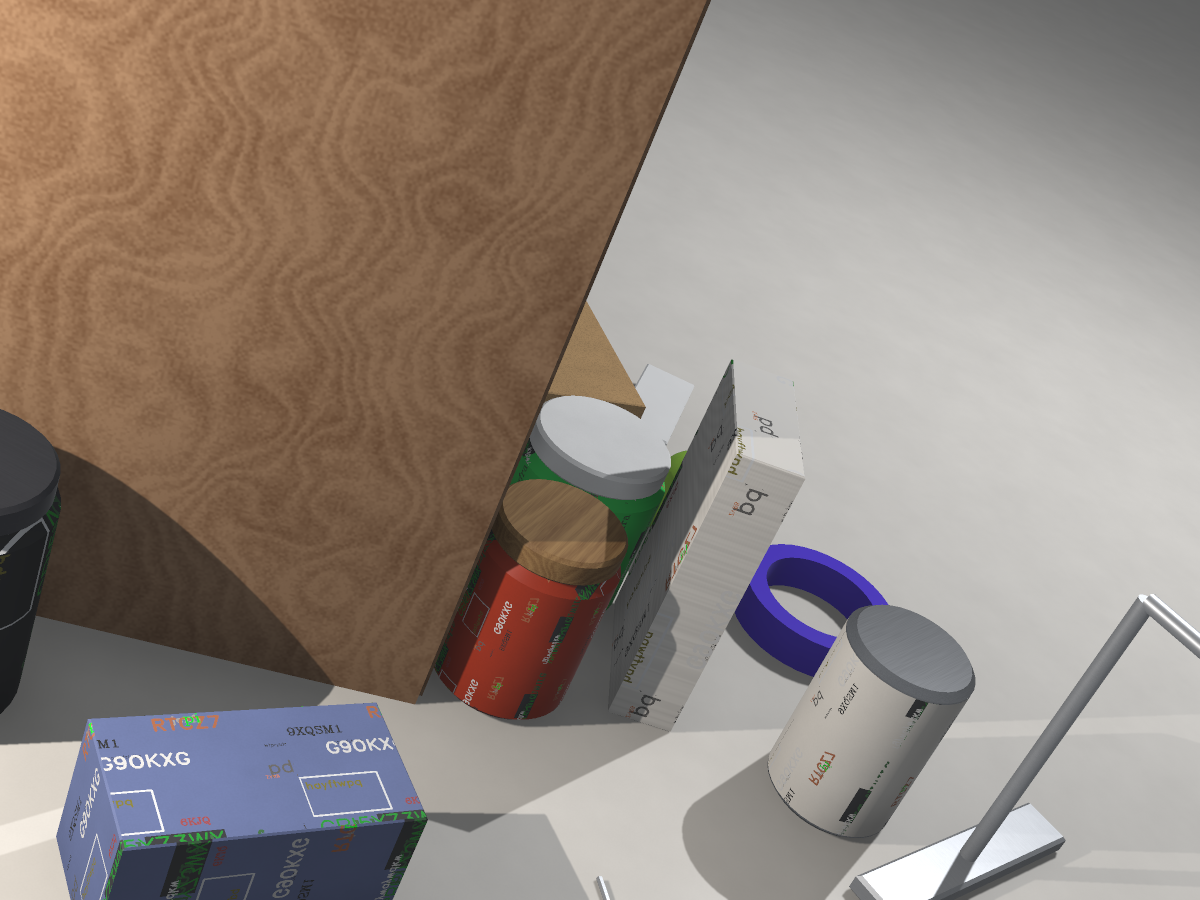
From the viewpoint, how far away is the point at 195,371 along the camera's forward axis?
0.697m

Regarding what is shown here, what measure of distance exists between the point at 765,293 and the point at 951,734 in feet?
1.840

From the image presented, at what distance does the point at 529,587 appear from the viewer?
777 millimetres

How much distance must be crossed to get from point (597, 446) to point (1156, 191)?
5.328ft

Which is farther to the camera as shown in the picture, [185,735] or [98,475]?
[98,475]

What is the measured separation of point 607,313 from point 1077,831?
1.814ft

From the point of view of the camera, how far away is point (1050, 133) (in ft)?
7.540

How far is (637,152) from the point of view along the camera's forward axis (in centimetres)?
65.3

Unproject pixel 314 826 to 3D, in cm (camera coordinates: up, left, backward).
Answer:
(-15.0, 11.4, -62.6)

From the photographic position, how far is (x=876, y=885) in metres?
0.810

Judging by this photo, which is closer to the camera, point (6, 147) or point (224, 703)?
point (6, 147)

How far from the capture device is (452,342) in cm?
69.7

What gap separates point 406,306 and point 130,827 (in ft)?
0.799

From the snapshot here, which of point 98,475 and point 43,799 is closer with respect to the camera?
point 43,799

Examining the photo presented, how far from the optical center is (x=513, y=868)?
0.746 m

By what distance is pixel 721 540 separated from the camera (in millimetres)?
802

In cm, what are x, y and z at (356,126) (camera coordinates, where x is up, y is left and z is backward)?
(13.2, 9.9, -63.9)
